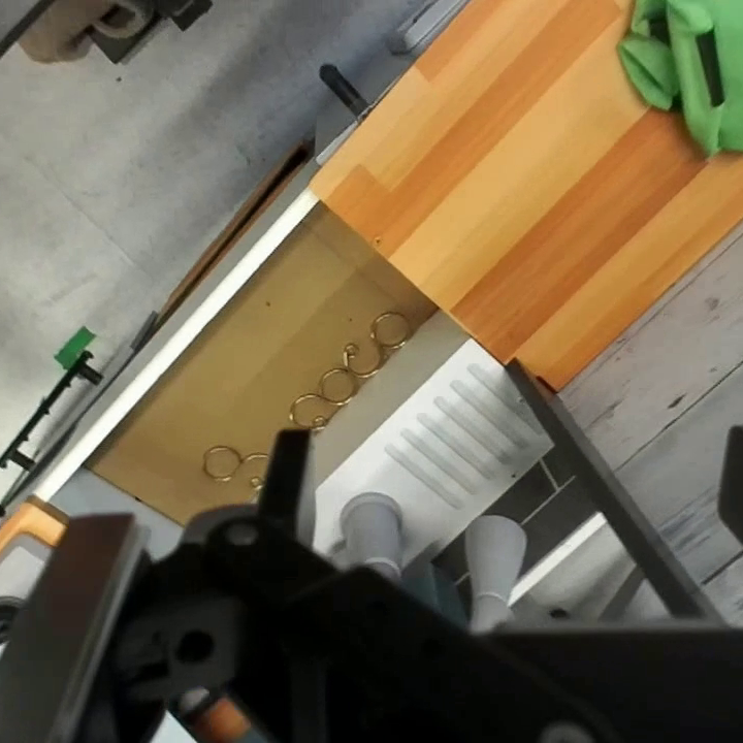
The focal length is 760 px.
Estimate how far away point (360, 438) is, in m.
0.61
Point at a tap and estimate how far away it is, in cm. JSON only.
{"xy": [496, 551], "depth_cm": 56.1}
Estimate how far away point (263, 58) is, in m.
0.91
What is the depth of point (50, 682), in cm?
8.3
